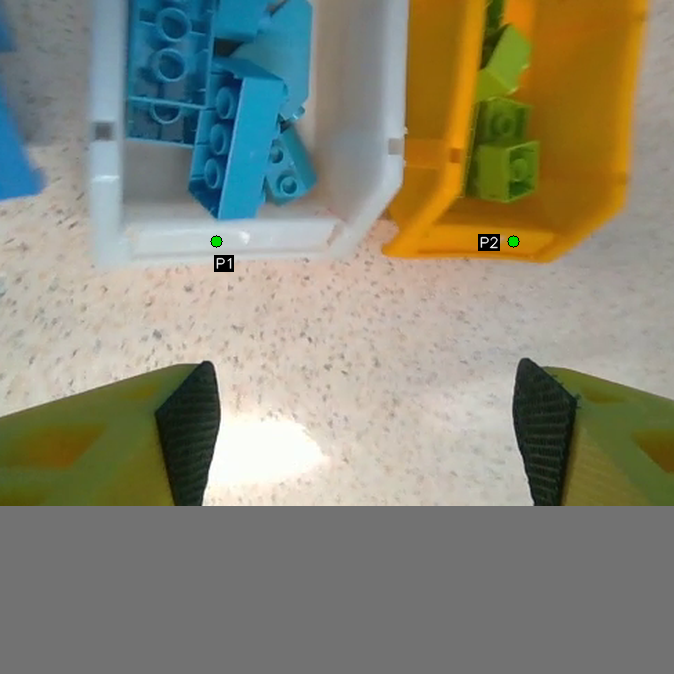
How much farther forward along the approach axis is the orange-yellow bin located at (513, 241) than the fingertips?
About 19.8 centimeters
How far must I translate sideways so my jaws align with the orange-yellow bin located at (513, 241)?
8.3 centimeters to the right
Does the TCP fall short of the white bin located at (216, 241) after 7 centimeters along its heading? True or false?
True
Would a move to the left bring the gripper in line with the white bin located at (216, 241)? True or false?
True
